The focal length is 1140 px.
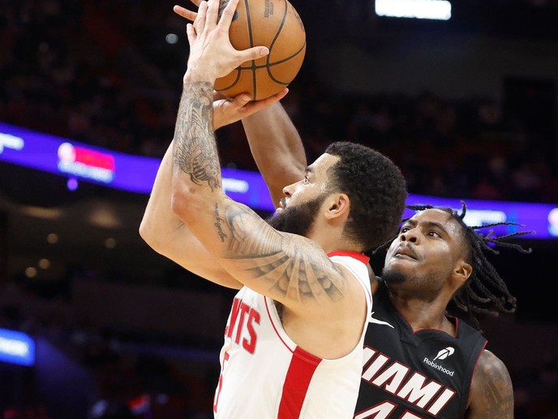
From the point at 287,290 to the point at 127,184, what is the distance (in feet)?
44.7

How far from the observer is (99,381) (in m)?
14.4

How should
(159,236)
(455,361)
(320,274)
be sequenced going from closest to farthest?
(320,274)
(159,236)
(455,361)

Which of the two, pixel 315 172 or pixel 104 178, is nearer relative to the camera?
pixel 315 172

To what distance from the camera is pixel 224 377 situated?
291 cm

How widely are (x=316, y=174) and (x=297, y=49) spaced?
450 mm

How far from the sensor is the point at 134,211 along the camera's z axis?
698 inches

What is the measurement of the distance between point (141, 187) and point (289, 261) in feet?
44.9

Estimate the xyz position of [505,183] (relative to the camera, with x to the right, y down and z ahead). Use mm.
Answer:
(3546, -400, 17741)

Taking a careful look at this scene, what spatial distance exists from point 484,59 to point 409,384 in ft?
63.5

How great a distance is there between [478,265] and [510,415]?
648 millimetres

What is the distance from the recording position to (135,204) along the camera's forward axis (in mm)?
17274

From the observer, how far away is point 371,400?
4007 mm

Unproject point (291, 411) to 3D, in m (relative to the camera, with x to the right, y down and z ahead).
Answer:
(0.03, 0.50, 2.80)

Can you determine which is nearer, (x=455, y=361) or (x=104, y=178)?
(x=455, y=361)

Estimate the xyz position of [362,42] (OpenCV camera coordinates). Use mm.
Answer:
(1588, -3152, 21554)

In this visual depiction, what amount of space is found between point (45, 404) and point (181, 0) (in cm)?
812

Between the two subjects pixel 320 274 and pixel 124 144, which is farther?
pixel 124 144

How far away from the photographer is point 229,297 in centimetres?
1804

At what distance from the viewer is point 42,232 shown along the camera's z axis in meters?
18.8

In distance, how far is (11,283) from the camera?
52.7ft

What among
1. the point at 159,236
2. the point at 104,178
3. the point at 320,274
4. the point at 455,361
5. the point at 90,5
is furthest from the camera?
the point at 90,5

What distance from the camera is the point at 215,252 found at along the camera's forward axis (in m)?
2.76
